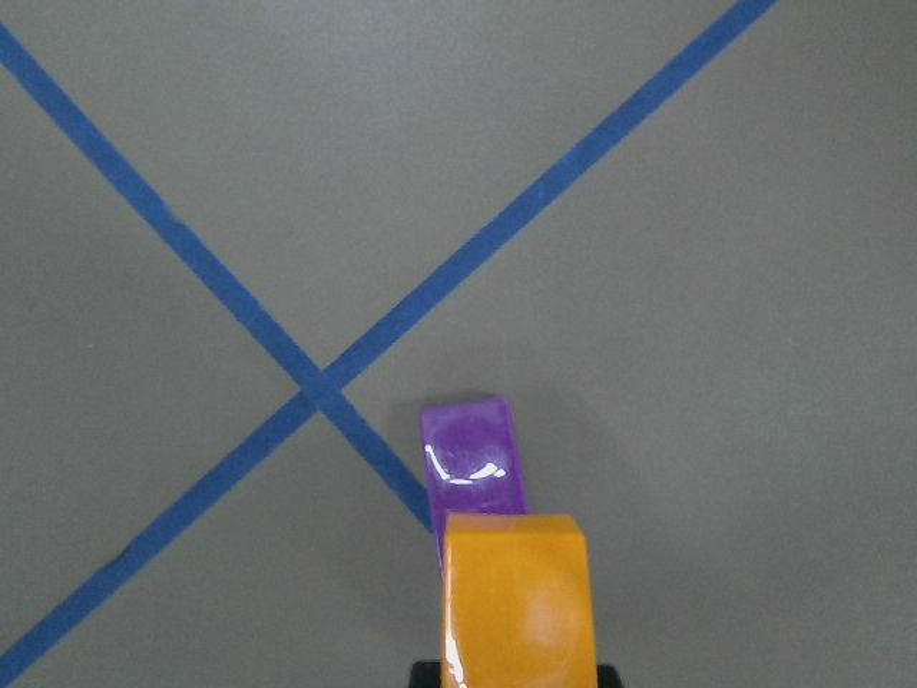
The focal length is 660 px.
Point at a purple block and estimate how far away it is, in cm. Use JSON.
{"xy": [472, 462], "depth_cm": 22.6}
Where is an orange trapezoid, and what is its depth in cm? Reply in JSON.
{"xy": [516, 594], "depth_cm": 14.6}
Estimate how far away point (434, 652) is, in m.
0.242
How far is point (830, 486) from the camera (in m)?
0.244
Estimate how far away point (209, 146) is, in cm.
24.4
